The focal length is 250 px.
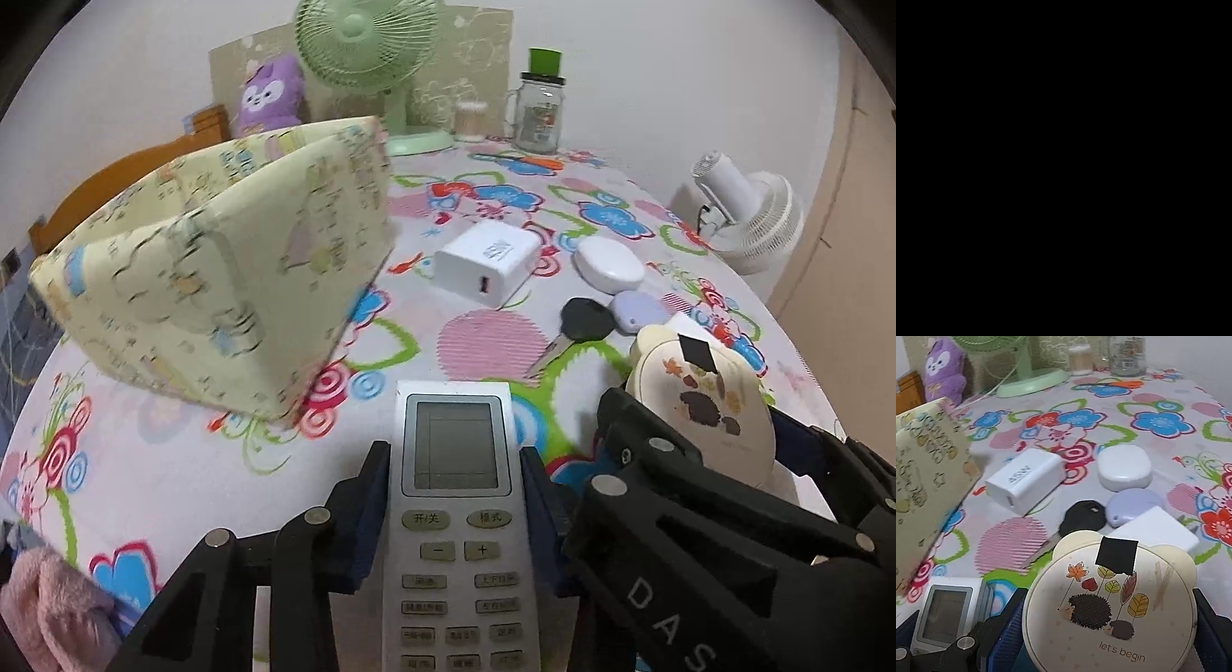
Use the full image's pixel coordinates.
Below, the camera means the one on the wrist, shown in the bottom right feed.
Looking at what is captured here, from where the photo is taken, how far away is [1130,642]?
0.081 m

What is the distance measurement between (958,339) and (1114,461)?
18.10 inches

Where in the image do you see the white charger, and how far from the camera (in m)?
(1023,483), 0.194 m

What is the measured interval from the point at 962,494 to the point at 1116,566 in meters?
0.186

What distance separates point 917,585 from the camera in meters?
0.172

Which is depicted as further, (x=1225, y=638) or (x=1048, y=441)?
(x=1048, y=441)

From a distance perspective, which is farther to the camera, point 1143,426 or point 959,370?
point 959,370

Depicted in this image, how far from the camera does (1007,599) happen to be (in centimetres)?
14.8

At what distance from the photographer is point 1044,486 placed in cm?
20.9

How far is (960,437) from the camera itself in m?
0.226

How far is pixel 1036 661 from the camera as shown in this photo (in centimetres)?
8.4

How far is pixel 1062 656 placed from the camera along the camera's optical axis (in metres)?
0.083

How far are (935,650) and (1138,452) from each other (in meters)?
0.211

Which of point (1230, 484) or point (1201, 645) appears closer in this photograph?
point (1201, 645)

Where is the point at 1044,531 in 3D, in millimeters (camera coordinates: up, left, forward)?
(-20, 14, 185)

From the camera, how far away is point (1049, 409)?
1.262ft

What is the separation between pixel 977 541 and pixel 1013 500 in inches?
1.74

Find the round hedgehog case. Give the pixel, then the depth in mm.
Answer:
(1110,615), 91 mm

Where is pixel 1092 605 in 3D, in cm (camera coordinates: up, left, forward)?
(-4.2, -1.1, 9.6)

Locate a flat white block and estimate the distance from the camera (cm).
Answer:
[1157,528], 13.5 cm
